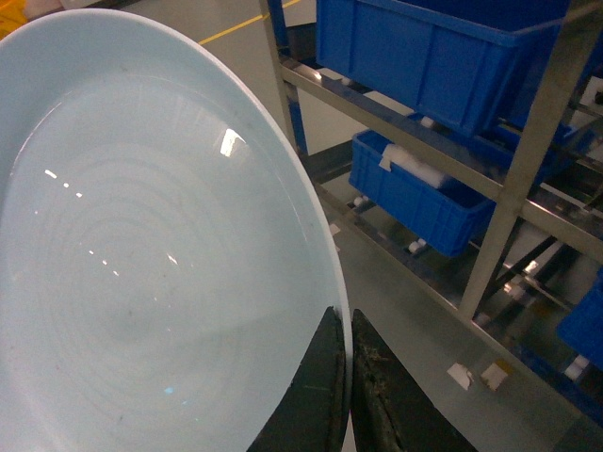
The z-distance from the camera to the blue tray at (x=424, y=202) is 38.3 in.
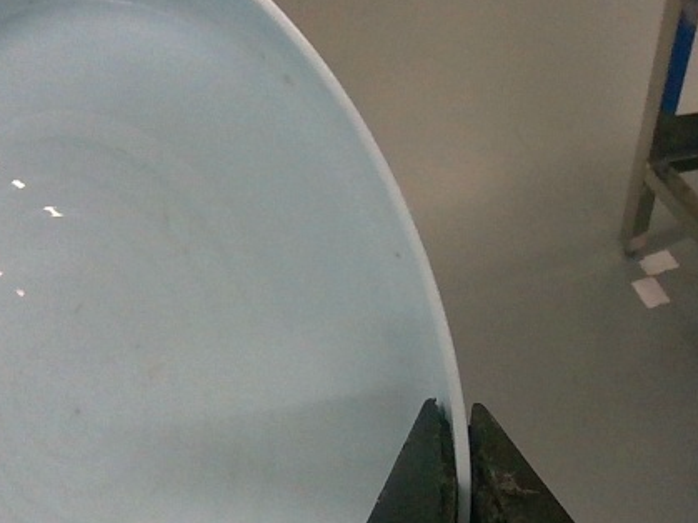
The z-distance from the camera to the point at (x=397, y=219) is 3.5 in.
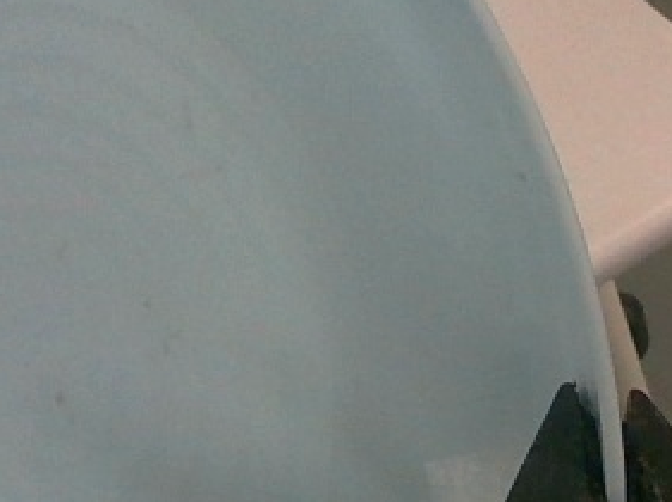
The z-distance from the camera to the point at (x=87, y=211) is 5.5 in.
